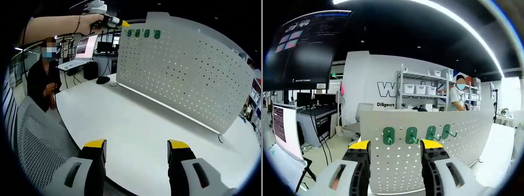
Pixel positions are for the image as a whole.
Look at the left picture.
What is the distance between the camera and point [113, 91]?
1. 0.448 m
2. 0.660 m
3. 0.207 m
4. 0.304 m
1. 0.448 m
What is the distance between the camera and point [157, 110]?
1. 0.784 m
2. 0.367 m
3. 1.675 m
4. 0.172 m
2. 0.367 m
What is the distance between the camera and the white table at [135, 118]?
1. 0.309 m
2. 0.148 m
1. 0.309 m
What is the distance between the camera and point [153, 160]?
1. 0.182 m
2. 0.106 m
1. 0.182 m
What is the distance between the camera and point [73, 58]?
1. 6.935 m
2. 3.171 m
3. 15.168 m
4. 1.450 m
2. 3.171 m
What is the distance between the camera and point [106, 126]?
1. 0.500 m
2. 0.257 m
2. 0.257 m
